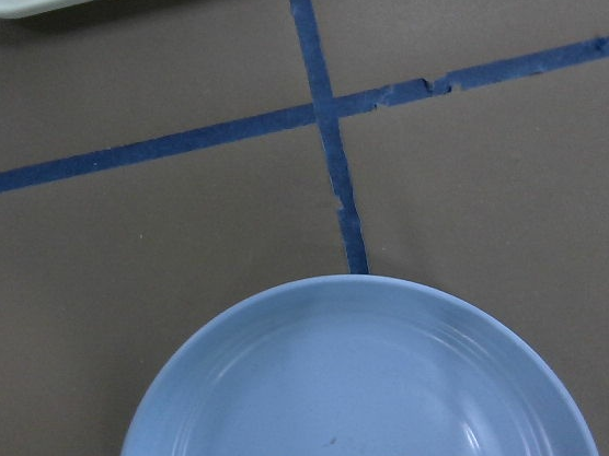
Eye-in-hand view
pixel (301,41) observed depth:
23.7 centimeters.
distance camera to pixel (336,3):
23.7 centimeters.
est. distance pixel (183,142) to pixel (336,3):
9.8 centimeters.
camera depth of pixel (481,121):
23.3 centimeters.
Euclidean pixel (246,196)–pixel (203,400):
9.5 centimeters.
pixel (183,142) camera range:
23.9 centimeters.
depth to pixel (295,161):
23.7 centimeters.
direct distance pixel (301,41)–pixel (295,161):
5.7 centimeters.
